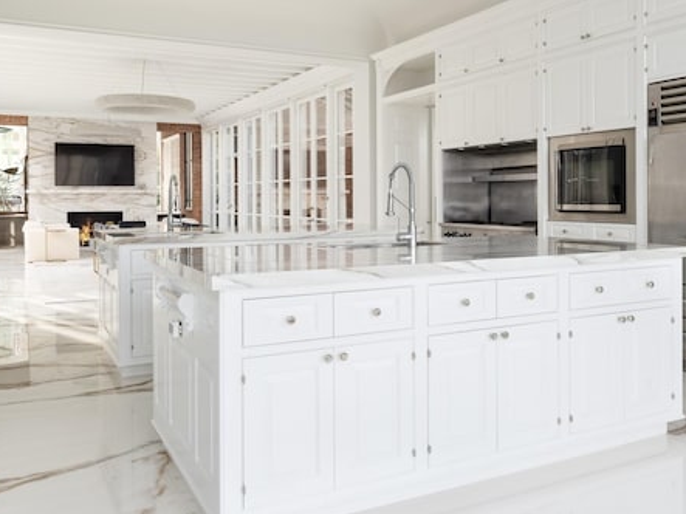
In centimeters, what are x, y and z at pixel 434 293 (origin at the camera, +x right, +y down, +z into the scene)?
(32, 13, 255)

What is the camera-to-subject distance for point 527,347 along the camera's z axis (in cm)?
274

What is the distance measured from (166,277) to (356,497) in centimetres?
115

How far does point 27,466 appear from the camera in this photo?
301 cm

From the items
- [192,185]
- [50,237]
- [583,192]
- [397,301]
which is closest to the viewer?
[397,301]

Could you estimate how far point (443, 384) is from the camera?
258 cm

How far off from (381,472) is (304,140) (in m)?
8.36

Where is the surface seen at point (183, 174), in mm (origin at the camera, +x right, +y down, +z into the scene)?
(-3501, -1824, 16531)

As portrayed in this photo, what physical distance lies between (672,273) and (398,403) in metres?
1.45

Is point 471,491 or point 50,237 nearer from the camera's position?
point 471,491

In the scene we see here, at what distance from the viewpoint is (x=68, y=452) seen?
10.4ft

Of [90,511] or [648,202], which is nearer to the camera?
[90,511]

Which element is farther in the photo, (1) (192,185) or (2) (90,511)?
(1) (192,185)

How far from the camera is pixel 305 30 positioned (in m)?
7.55

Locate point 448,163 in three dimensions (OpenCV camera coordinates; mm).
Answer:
(977, -868, 6832)

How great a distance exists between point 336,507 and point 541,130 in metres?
3.88

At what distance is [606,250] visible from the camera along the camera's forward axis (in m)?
3.00

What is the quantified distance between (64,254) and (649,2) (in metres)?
10.4

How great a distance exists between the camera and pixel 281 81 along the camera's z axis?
34.5ft

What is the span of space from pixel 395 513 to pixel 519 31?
433 cm

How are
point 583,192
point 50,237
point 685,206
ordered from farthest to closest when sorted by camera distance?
point 50,237 → point 583,192 → point 685,206

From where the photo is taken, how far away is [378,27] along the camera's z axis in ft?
25.5

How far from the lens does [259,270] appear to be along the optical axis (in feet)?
7.57
